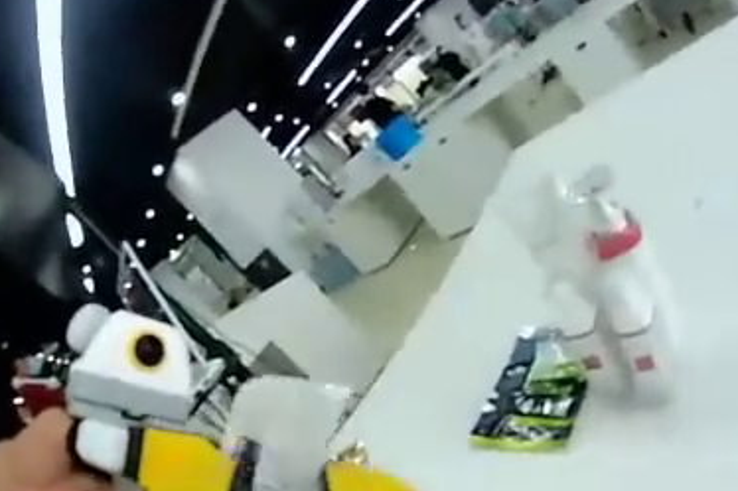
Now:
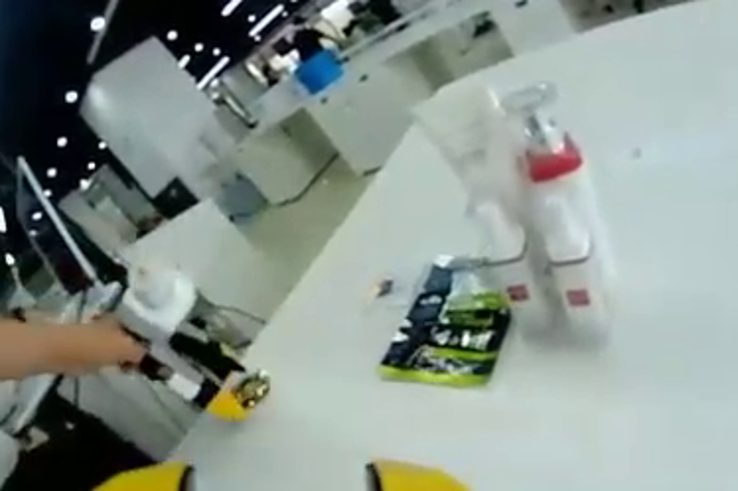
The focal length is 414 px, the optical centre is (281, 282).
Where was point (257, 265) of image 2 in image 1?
[350, 335]
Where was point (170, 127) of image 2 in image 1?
[258, 199]
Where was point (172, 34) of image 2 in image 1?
[252, 106]
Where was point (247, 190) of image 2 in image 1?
[338, 260]
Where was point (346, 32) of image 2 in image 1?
[419, 93]
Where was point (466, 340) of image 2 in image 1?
[548, 407]
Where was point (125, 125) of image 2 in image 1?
[212, 197]
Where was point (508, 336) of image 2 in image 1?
[585, 402]
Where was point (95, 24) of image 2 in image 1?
[176, 100]
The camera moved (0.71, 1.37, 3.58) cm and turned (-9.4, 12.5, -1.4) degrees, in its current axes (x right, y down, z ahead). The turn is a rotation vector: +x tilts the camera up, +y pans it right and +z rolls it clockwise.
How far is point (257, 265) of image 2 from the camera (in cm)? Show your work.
In image 1: (350, 335)
Lens distortion: small
Corrected for the turn = (350, 335) rotated by (9.4, -12.5, 1.4) degrees = (258, 267)
Disparity in y = 267 - 265 = 2 px, too small to triangulate
Depth by eye ≈ 220.9 cm
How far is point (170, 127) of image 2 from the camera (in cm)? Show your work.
In image 1: (258, 199)
Lens distortion: too large to triangulate
Depth by eye ≈ 419.1 cm
